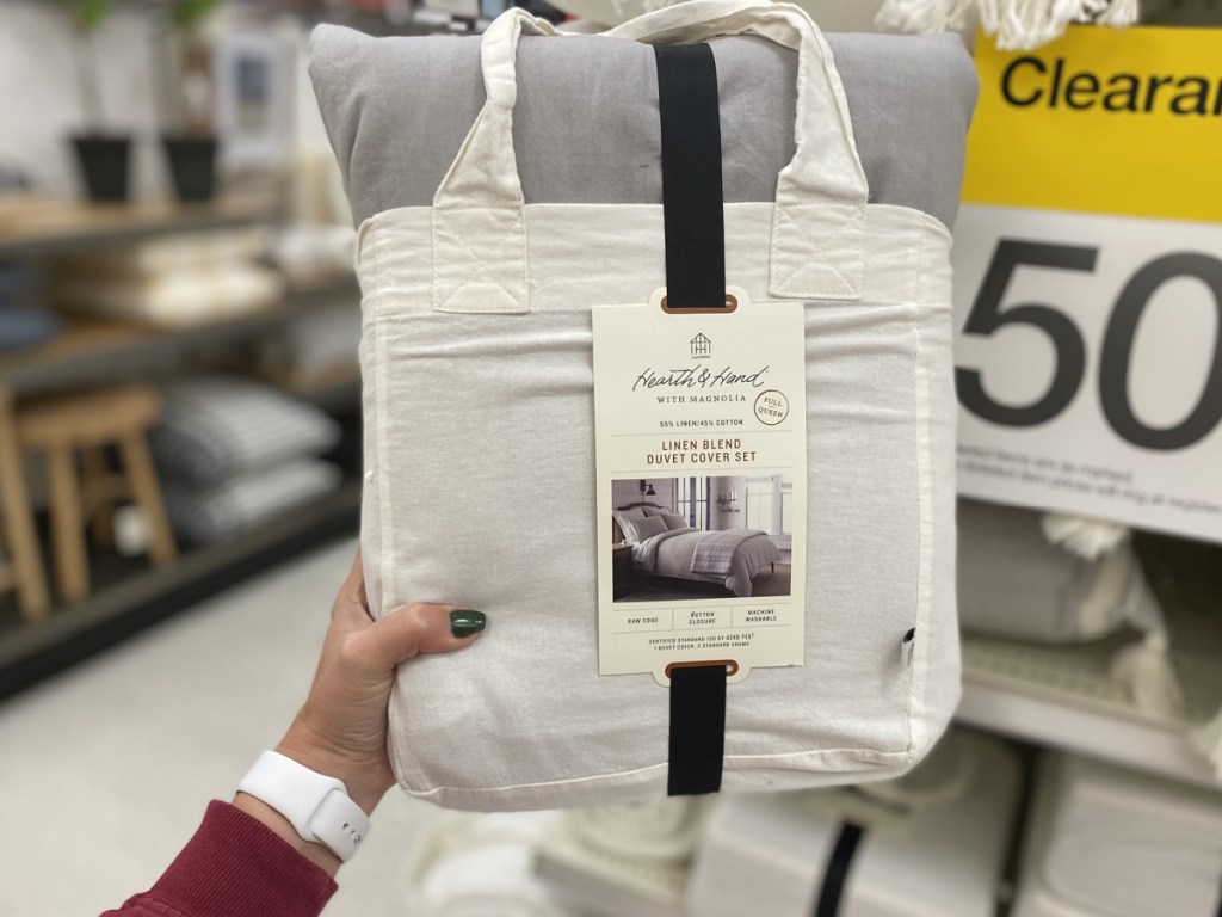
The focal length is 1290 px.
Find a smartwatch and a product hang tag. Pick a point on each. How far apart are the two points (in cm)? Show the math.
Smartwatch: pixel (308, 802), depth ≈ 68.9 cm
Product hang tag: pixel (702, 486), depth ≈ 63.7 cm
Gap across the image ≈ 26.9 cm
Depth gap = 68.9 - 63.7 = 5.2 cm
Distance = sqrt(gap across the image^2 + depth gap^2) = sqrt(26.9^2 + 5.2^2) = 27.4 cm
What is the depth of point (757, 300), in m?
0.638
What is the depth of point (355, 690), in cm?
66.2
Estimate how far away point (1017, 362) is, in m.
0.786
